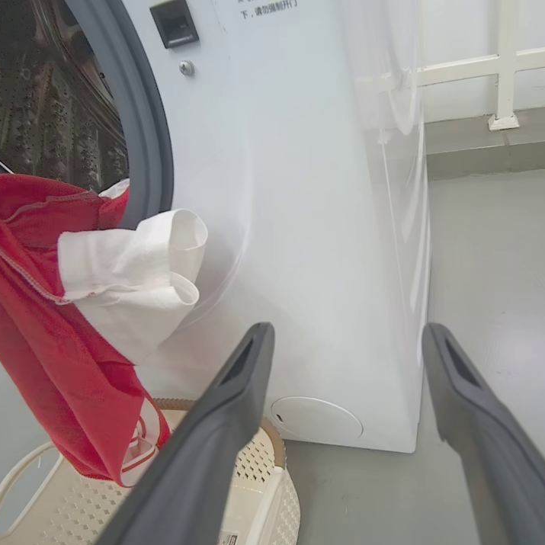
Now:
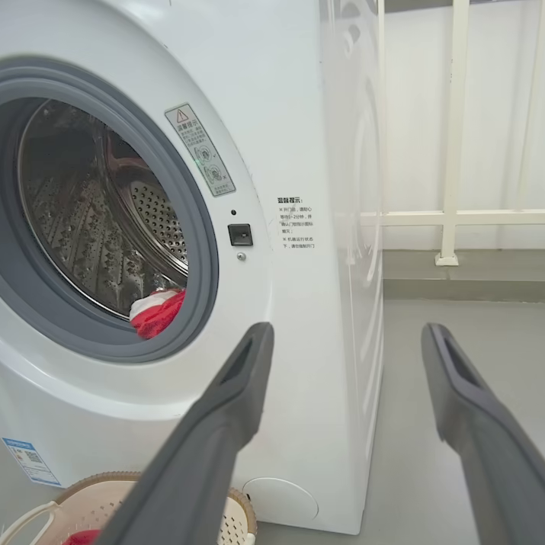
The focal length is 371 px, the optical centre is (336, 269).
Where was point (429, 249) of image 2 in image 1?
[480, 115]
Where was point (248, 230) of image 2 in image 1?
[184, 11]
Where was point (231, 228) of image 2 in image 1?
[156, 12]
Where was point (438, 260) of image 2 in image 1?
[493, 123]
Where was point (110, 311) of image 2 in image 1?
hidden
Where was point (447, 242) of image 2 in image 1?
[504, 97]
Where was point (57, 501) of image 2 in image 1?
hidden
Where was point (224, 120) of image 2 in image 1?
out of view
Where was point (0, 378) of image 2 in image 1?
out of view
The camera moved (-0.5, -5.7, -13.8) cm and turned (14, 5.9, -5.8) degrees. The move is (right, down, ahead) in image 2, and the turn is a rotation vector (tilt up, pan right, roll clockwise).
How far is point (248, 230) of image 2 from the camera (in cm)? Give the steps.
In image 1: (184, 11)
Lens distortion: too large to triangulate
Depth: about 34.2 cm
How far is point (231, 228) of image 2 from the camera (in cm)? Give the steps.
In image 1: (156, 12)
Lens distortion: too large to triangulate
Depth: about 34.4 cm
